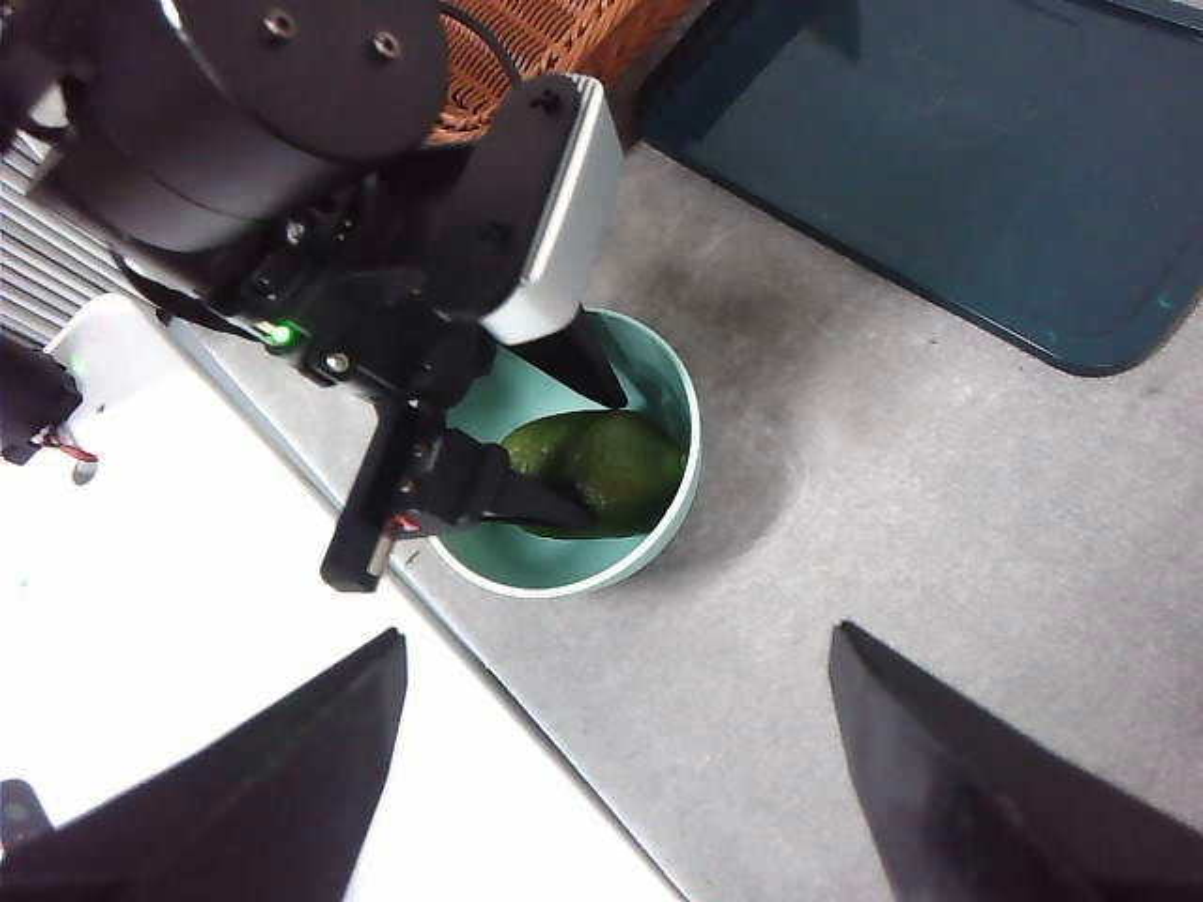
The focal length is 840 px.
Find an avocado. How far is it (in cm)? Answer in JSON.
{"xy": [593, 472], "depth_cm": 32.1}
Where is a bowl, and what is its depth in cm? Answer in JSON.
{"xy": [671, 386], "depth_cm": 33.4}
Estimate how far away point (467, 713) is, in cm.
36.3
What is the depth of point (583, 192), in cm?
21.7
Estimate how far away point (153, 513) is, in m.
0.46
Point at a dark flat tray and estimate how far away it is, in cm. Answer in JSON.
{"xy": [940, 170], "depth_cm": 37.2}
